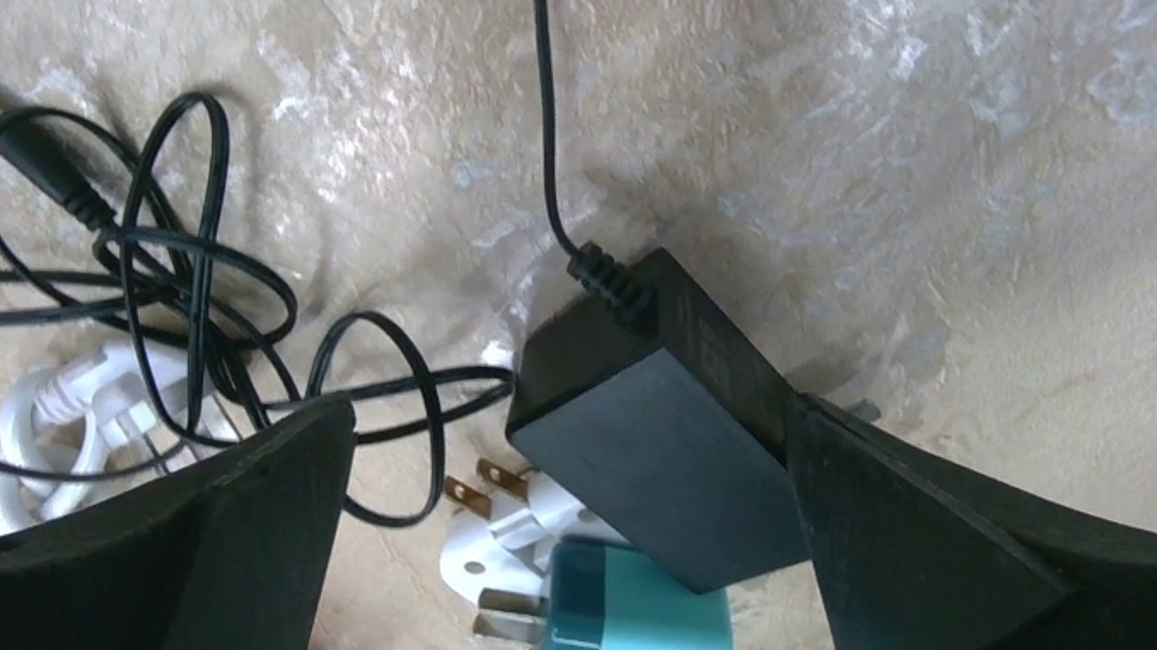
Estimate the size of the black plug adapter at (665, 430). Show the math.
Actual span ~ 7.5 cm
Opposite edges: (560, 314), (787, 565)
Apparent span = sqrt((787 - 560)**2 + (565 - 314)**2) = 338 px
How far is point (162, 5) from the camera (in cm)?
13.4
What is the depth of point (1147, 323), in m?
0.16
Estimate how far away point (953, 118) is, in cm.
13.6
